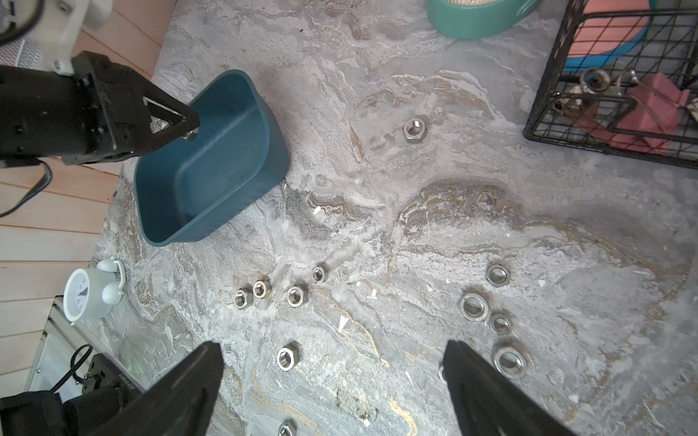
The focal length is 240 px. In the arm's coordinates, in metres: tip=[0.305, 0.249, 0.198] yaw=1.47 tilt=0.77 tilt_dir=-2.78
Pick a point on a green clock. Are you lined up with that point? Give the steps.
Green clock: pixel (472, 23)
Going straight down, the gripper lands at: (404, 301)
Error right in the picture ≈ 0.088 m
Error up in the picture ≈ 0.276 m
Picture right, in the arm's axes = (cos(yaw), sin(yaw)) = (cos(1.47), sin(1.47)) = (0.101, 0.995)
Picture up, in the arm's axes = (-sin(yaw), cos(yaw)) = (-0.995, 0.101)
Move = error right * picture right + error up * picture up = 0.088 * (0.101, 0.995) + 0.276 * (-0.995, 0.101) = (-0.266, 0.115) m
New position = tip + move = (0.305, 0.249) + (-0.266, 0.115) = (0.039, 0.364) m
Distance to move = sqrt((-0.266)^2 + 0.115^2) = 0.290 m
Lined up (within 0.02 m)? 0.290 >= 0.02, so no
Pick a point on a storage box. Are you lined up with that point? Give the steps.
Storage box: pixel (211, 177)
Going straight down, the gripper lands at: (404, 301)
Error right in the picture ≈ -0.304 m
Error up in the picture ≈ 0.170 m
Picture right, in the arm's axes = (cos(yaw), sin(yaw)) = (cos(1.47), sin(1.47)) = (0.101, 0.995)
Picture up, in the arm's axes = (-sin(yaw), cos(yaw)) = (-0.995, 0.101)
Move = error right * picture right + error up * picture up = -0.304 * (0.101, 0.995) + 0.170 * (-0.995, 0.101) = (-0.200, -0.285) m
New position = tip + move = (0.305, 0.249) + (-0.200, -0.285) = (0.105, -0.036) m
Distance to move = sqrt((-0.200)^2 + (-0.285)^2) = 0.348 m
Lined up (within 0.02 m)? 0.348 >= 0.02, so no
